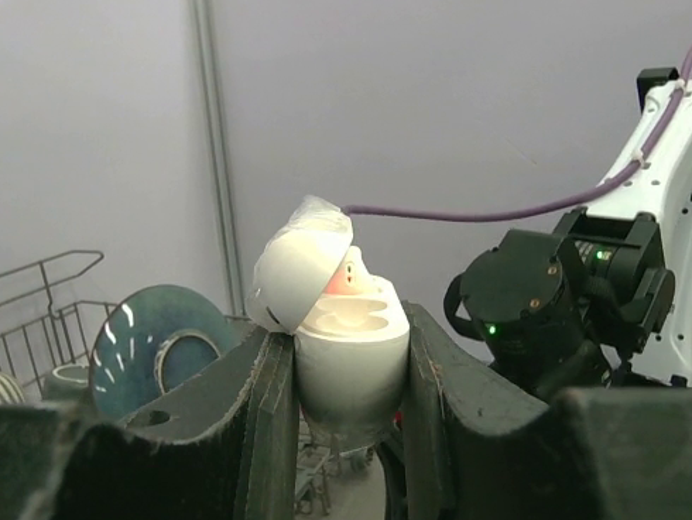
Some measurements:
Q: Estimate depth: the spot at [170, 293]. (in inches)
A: 24.3 in
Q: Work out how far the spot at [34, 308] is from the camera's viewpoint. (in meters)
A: 0.760 m
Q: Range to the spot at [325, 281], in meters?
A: 0.124 m
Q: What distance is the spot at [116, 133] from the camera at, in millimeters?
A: 857 mm
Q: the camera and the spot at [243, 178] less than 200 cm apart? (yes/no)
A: Yes
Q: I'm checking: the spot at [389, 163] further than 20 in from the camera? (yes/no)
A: Yes
